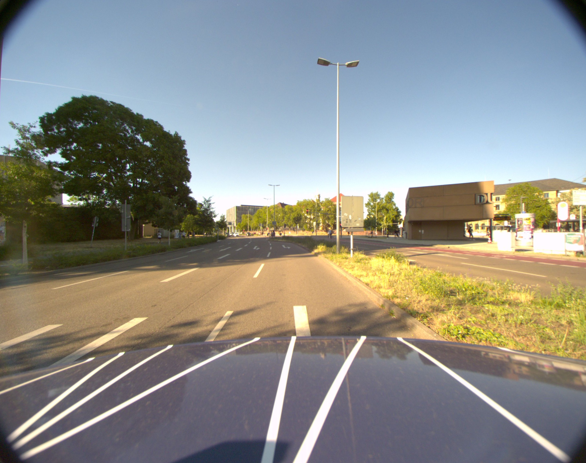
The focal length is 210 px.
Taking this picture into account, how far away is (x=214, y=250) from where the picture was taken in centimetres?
2049

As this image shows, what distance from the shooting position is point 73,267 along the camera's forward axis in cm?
1021

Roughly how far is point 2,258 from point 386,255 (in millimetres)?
20941

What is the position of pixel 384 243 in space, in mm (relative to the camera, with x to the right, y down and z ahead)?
(11154, 1225, 25281)

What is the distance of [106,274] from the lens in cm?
917

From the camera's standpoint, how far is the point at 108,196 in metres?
27.6

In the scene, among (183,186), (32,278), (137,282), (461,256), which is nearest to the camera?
(137,282)

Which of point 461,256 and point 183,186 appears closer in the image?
point 461,256

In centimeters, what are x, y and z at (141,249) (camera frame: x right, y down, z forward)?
(-1215, 122, 1642)

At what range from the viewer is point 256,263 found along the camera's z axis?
11.0 metres

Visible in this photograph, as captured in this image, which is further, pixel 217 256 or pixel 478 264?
pixel 217 256

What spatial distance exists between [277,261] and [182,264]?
17.7 feet

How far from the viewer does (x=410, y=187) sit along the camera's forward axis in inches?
1149

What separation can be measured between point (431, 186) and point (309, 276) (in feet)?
93.8

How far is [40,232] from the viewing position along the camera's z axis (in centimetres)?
2607

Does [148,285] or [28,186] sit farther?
[28,186]

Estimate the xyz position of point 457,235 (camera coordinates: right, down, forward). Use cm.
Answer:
(2392, 17, 3008)

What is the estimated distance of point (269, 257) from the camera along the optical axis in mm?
13430

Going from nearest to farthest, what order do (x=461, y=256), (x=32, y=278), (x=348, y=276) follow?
(x=348, y=276) → (x=32, y=278) → (x=461, y=256)

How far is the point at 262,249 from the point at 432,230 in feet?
86.7

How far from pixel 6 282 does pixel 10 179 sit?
13.9 feet

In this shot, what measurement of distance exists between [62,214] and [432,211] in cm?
3519

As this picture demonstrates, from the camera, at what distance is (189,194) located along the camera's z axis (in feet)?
105
